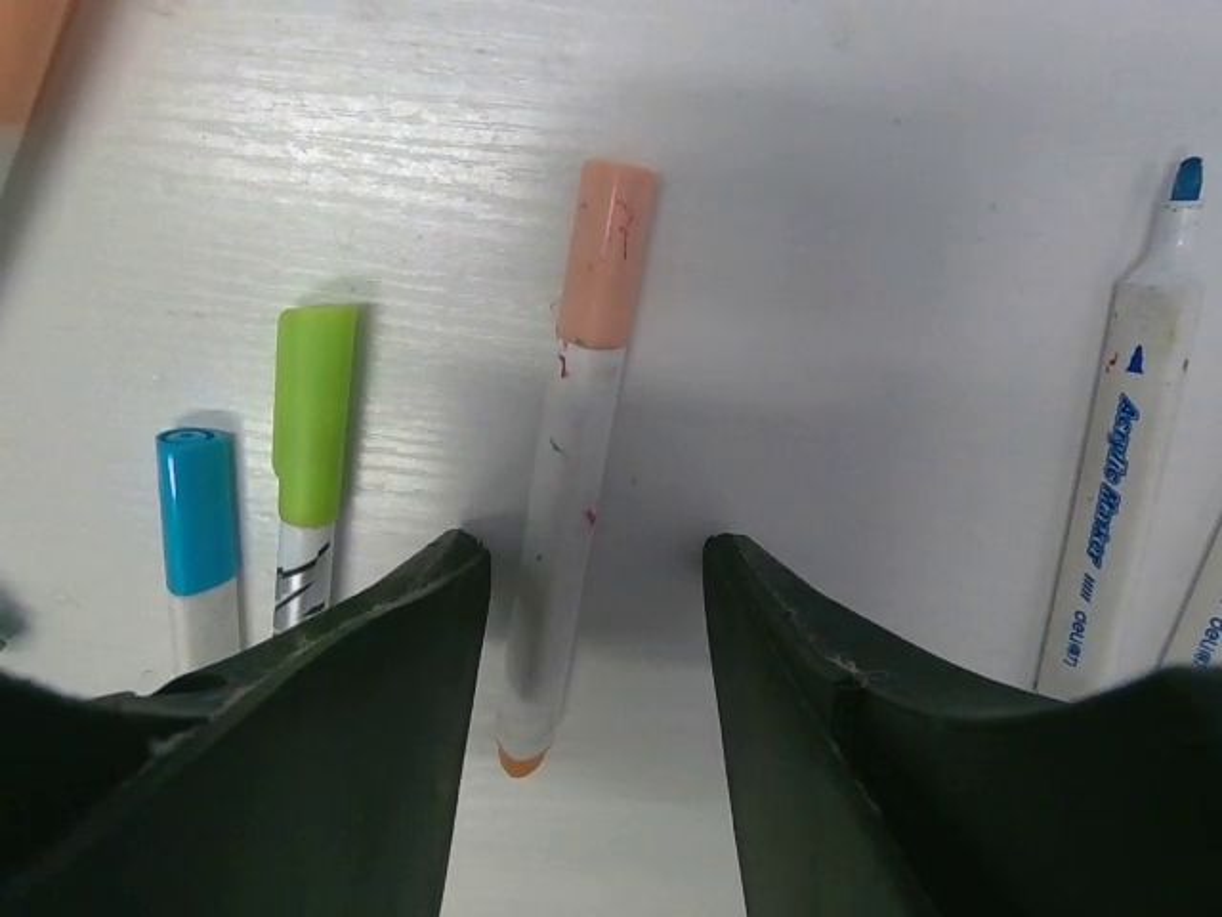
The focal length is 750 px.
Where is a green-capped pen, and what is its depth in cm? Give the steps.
Pixel: (316, 335)
Edges: (273, 464), (343, 470)
Size in the image = √((343 - 273)² + (470 - 464)²) = 70 px
True size ≈ 1.3 cm
Depth = focal length × true size / size in the image = 750 × 1.3 / 70 = 13.9 cm
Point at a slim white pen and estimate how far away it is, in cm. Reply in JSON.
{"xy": [1156, 306], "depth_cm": 13.2}
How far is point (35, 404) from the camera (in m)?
0.140
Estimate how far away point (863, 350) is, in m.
0.138
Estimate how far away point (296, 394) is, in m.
0.131
